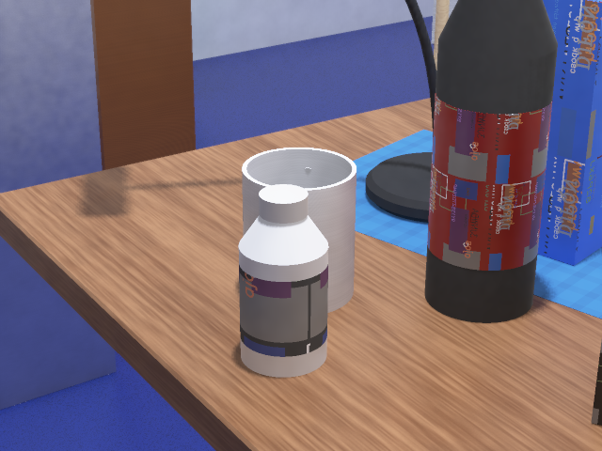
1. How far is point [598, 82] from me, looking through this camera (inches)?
Along the camera's viewing axis, point [598, 82] is 33.0 inches out.
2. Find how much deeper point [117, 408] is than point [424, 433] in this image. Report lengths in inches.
Seen from the camera, point [117, 408] lies further off than point [424, 433] by about 66.1 inches.
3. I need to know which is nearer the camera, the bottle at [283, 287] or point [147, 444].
Of the bottle at [283, 287] and point [147, 444], the one in front from the camera's view is the bottle at [283, 287].
